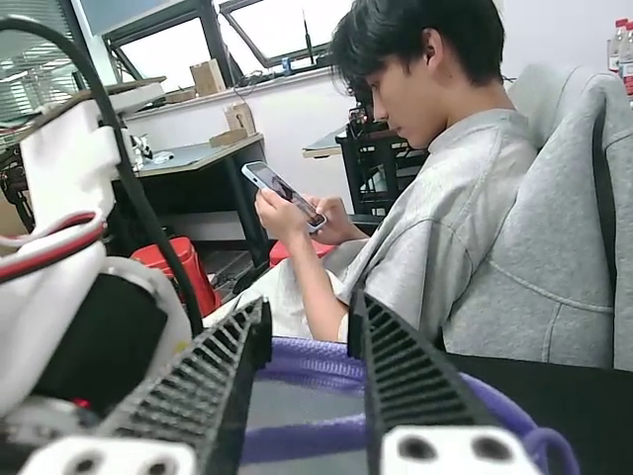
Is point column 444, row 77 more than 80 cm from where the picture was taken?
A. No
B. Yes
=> A. No
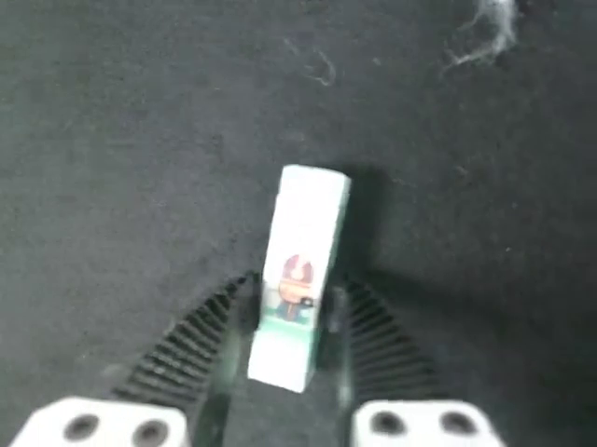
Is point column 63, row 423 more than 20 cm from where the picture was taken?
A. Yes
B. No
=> B. No
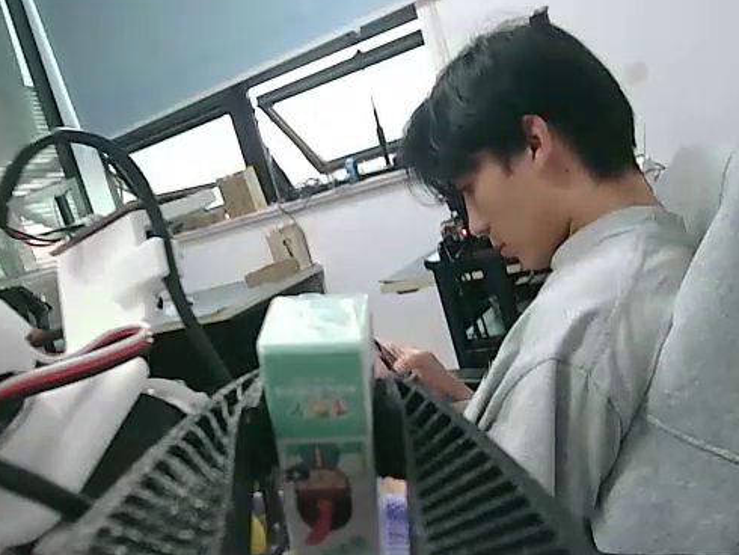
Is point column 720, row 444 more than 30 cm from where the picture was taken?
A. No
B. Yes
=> B. Yes
